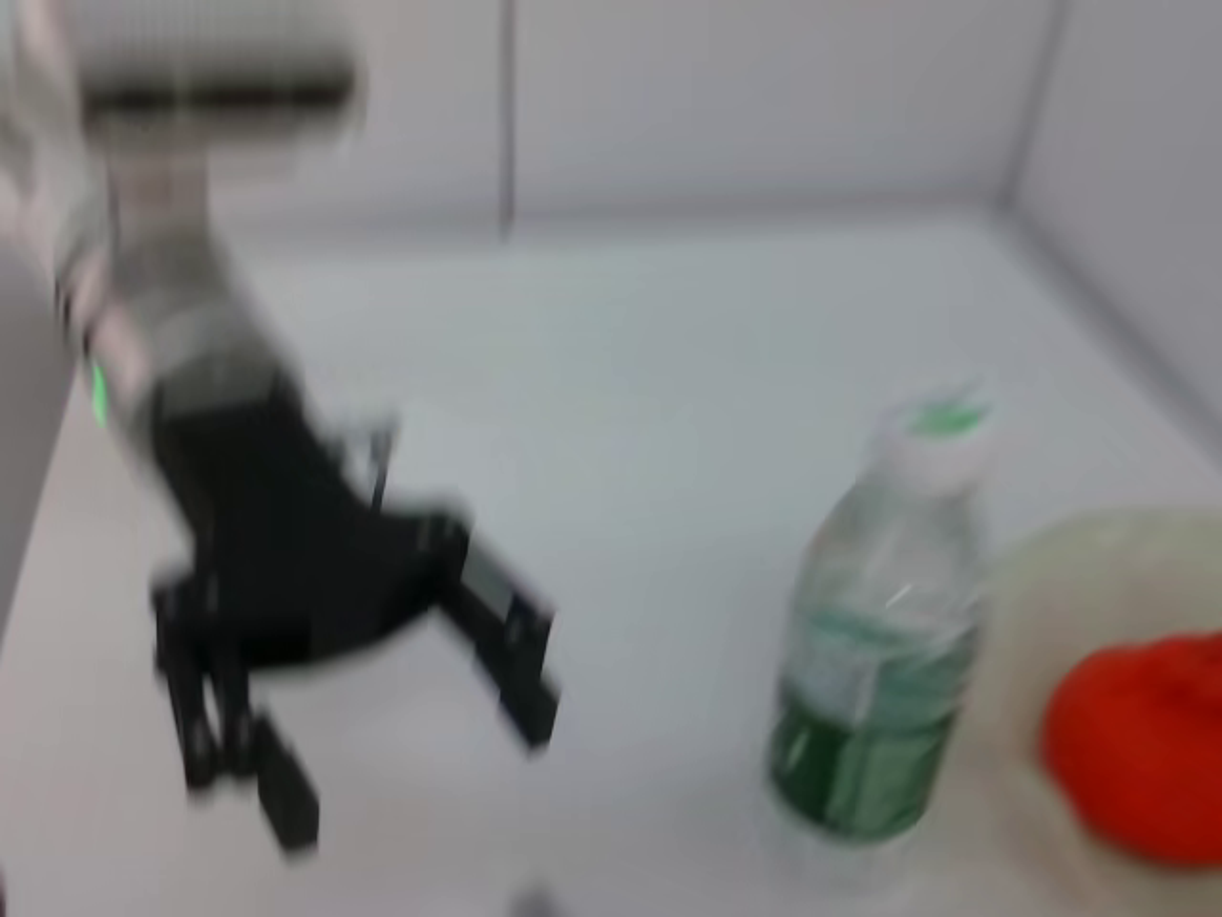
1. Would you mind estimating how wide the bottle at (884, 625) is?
5.6 cm
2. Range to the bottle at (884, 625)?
34.0 cm
